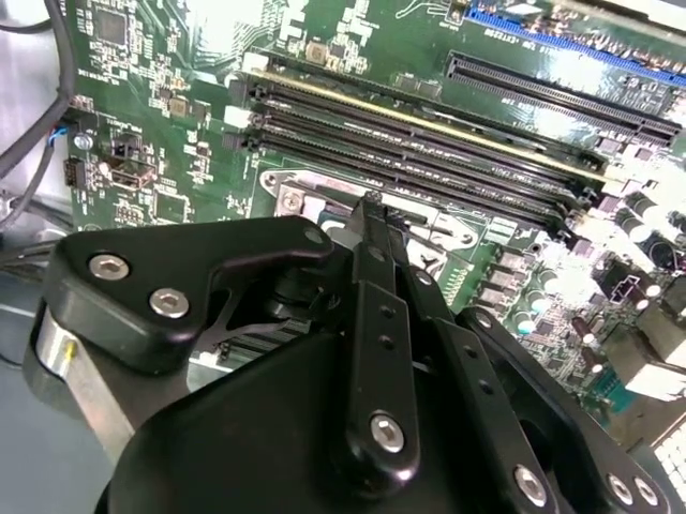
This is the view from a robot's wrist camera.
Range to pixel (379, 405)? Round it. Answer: The camera is separated from pixel (379, 405) by 7 cm.
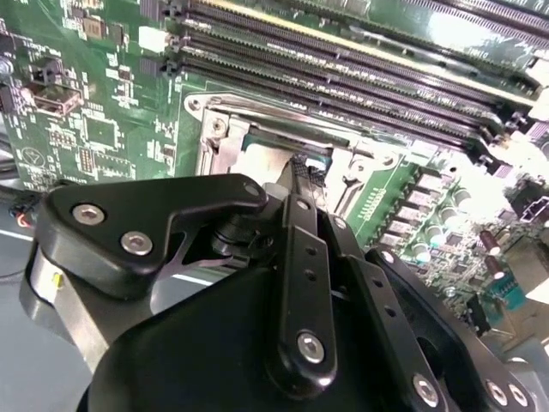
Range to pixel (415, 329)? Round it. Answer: The camera is separated from pixel (415, 329) by 10 cm.
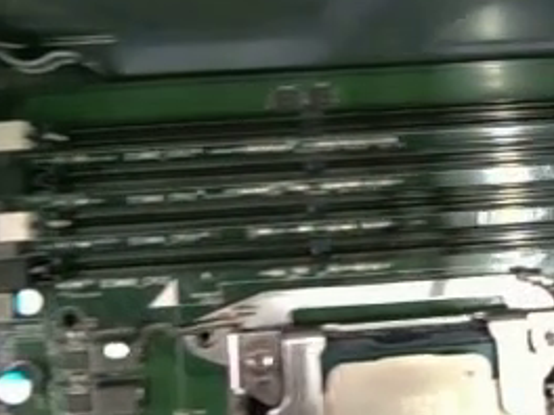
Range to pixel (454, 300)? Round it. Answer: The camera is separated from pixel (454, 300) by 20 cm.
